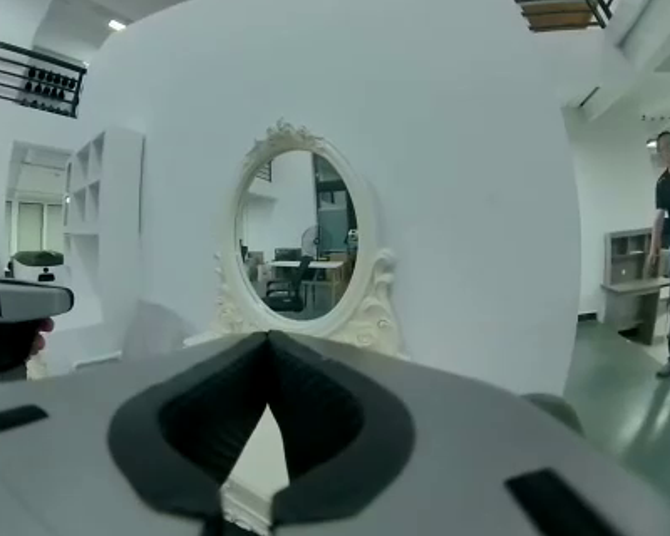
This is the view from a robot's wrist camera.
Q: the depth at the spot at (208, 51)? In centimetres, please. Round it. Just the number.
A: 84
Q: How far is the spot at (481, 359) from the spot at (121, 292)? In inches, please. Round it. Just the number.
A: 64
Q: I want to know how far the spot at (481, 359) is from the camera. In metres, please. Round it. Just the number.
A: 0.68
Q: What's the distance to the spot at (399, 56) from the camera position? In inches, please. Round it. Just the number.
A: 24
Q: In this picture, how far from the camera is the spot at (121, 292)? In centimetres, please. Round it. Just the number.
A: 112
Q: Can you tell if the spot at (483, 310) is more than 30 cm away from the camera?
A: yep
